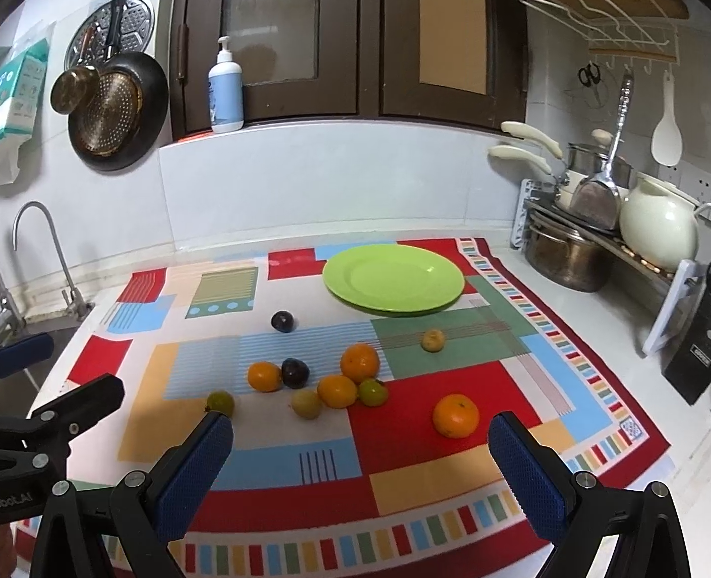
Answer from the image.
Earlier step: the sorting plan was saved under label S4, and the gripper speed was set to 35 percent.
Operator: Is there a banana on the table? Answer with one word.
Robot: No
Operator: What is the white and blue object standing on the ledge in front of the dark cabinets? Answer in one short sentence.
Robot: It is a pump bottle.
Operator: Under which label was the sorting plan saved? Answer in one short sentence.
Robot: The sorting plan was saved under label S4.
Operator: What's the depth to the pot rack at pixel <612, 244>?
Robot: 37.5 centimetres.
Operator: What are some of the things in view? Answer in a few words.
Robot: Fruits, a plate, a patterned tablecloth, pots, pans and a faucet.
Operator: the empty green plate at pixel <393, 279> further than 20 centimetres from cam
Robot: Yes.
